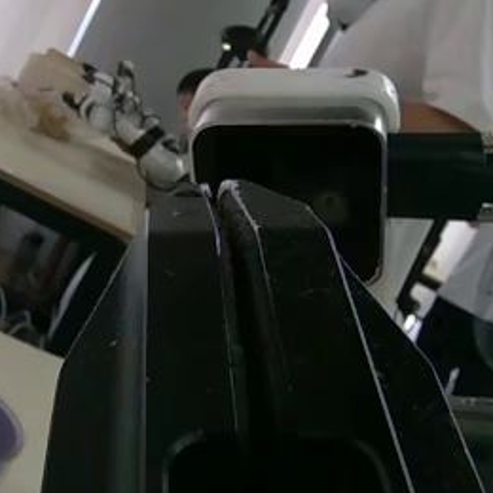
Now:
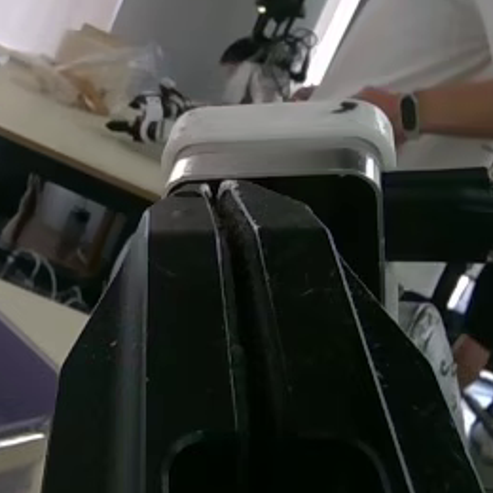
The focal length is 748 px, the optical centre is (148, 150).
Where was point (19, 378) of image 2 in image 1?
out of view
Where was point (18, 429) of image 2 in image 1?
out of view
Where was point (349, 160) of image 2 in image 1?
moved
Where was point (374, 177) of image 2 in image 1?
moved
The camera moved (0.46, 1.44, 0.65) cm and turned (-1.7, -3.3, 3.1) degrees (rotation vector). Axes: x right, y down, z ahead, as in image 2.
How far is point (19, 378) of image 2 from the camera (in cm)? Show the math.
Same point in image 1: out of view, so can't triangulate
Depth ~ 45.5 cm
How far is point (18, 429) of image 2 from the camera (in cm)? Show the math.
Same point in image 1: out of view, so can't triangulate
Depth ~ 36.8 cm
